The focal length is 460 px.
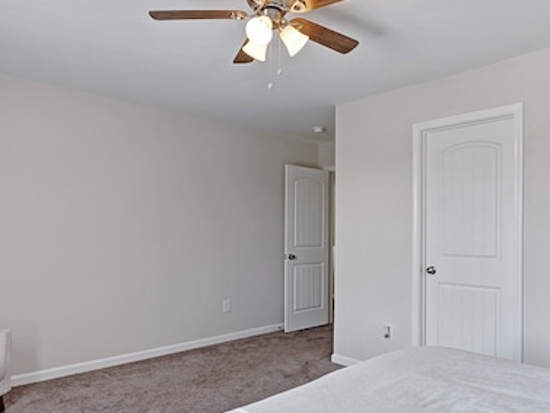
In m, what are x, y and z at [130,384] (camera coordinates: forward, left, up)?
(3.57, 1.10, -1.37)

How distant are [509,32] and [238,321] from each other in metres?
3.76

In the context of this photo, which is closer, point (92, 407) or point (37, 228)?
point (92, 407)

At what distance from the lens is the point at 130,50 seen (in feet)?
10.0

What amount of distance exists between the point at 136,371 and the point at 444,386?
3025 millimetres

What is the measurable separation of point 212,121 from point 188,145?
386 millimetres

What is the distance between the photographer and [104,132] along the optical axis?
4166 millimetres

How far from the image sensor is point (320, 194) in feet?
19.2

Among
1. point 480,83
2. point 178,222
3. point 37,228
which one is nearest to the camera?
point 480,83

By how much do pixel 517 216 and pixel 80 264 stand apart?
135 inches

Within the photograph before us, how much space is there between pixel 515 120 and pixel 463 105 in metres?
0.40

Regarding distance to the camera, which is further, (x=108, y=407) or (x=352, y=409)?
(x=108, y=407)

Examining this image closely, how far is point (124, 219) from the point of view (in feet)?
14.0

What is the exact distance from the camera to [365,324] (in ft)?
12.6

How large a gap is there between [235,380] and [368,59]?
2.60 meters

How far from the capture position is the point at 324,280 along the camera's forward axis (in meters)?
5.83

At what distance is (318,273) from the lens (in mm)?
5761

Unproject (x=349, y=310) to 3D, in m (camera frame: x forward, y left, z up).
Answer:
(3.97, -0.66, -0.91)

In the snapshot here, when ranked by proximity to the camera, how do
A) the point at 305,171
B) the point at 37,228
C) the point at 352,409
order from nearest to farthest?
1. the point at 352,409
2. the point at 37,228
3. the point at 305,171

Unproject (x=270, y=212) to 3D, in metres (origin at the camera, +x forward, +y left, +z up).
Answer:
(5.43, 0.04, -0.07)

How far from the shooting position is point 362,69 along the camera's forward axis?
3.29m

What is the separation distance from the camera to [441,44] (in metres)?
2.82

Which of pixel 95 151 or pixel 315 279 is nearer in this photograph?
pixel 95 151
